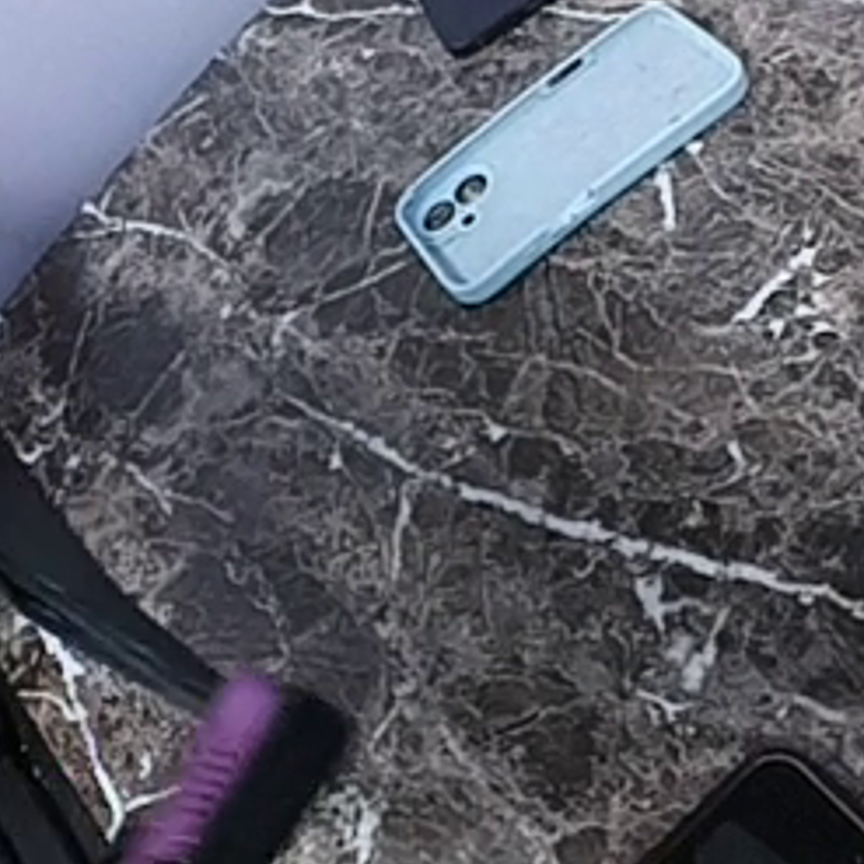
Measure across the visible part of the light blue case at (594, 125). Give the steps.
Physical size ~ 15.3 cm
Opposite edges: (426, 260), (708, 36)
Apparent size = sqrt((708 - 426)**2 + (260 - 36)**2) = 360 px
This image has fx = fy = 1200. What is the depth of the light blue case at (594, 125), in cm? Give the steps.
Distance from the camera = focal length * physical size / apparent size = 1200 * 15.3 / 360 = 51.0 cm
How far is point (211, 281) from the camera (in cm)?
56.9
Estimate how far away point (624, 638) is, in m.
0.375
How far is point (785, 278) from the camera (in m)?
0.410
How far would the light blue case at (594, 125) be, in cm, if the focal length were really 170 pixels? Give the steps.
Distance from the camera = focal length * physical size / apparent size = 170 * 15.3 / 360 = 7.2 cm
